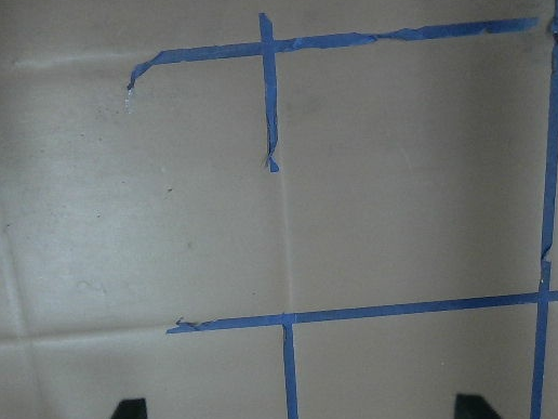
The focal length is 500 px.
### How much distance separates the camera from the surface at [521, 158]? Measure in m.
0.45 metres

### How much distance separates the camera from the surface at [39, 400]? Measure in m.
0.48 metres

### How much distance separates the camera from the surface at [380, 162]? Measure in m.
0.44 metres

### How much distance separates the camera from the surface at [368, 266]? Measure in m.
0.46 metres

### How much distance separates the camera from the surface at [455, 367]? Measure in m.
0.49 metres

